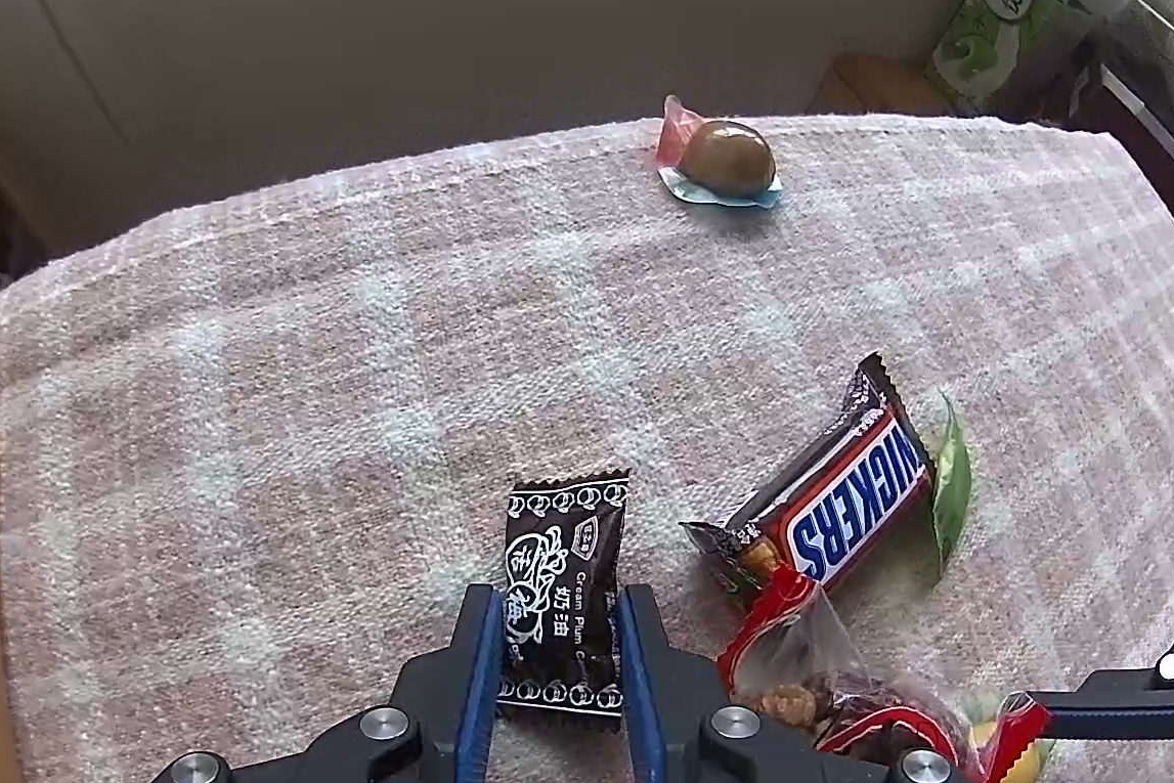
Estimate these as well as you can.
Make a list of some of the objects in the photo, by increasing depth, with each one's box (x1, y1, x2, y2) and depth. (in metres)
snickers bar: [684, 353, 932, 596]; 0.129 m
green wrapped candy: [932, 393, 972, 572]; 0.138 m
brown round candy: [679, 119, 776, 199]; 0.168 m
cardboard box: [807, 53, 953, 116]; 0.665 m

